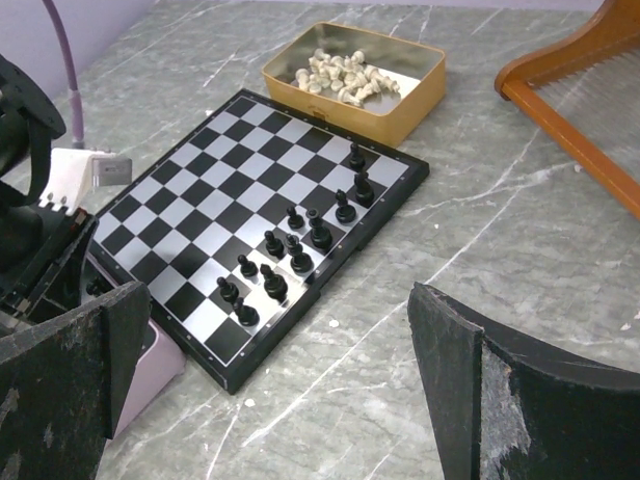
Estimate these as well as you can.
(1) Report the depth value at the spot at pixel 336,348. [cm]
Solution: 37.2
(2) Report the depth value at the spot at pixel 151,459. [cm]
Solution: 34.9
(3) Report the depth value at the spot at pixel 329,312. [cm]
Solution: 39.2
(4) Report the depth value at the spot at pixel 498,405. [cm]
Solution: 8.7
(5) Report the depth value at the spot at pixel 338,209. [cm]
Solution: 42.7
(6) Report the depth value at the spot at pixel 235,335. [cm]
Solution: 38.0
